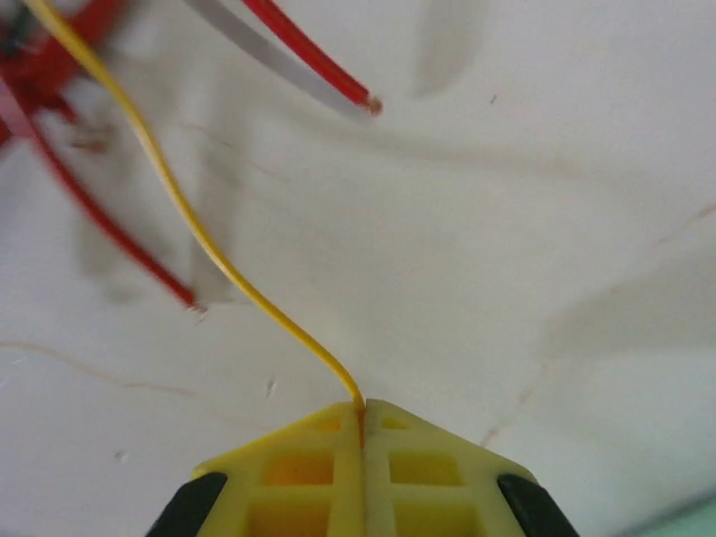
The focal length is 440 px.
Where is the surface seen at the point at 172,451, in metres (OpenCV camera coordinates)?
(-0.050, 0.050, 0.120)

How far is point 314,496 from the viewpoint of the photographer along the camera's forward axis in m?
0.060

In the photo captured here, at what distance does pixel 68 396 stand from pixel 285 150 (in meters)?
0.085

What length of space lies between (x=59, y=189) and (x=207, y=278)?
33mm

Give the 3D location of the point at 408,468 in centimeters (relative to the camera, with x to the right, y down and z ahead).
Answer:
(0.9, 3.4, 7.4)

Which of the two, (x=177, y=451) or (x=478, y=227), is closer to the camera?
(x=478, y=227)

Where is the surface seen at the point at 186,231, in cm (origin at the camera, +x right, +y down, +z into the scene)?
(-3.5, -0.8, 9.1)

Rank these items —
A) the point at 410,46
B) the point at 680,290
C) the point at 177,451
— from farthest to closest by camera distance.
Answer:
the point at 177,451
the point at 680,290
the point at 410,46

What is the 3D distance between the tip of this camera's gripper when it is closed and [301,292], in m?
0.032

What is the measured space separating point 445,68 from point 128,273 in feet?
0.252

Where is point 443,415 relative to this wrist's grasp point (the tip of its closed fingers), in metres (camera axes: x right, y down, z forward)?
(0.022, 0.005, 0.021)

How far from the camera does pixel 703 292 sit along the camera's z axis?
99 mm

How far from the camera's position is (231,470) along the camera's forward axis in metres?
0.066

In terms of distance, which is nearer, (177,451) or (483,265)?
(483,265)

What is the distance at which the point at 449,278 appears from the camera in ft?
0.316

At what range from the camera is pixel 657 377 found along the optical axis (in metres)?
0.110

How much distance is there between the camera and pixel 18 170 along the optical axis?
0.085m

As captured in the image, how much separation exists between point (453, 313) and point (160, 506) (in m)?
0.105

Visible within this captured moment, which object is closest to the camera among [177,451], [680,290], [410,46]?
[410,46]

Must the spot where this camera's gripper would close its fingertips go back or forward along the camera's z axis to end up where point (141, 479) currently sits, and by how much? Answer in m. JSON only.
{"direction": "forward", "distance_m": 0.031}

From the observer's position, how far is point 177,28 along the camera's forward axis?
0.243ft

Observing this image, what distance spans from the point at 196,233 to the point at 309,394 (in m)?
0.049

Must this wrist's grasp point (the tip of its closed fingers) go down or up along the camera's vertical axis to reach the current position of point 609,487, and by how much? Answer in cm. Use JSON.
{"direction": "down", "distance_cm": 3.1}

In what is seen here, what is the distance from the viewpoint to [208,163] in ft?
0.278

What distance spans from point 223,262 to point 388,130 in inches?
1.72

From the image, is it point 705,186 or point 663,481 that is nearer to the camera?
point 705,186

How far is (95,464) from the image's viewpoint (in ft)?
0.400
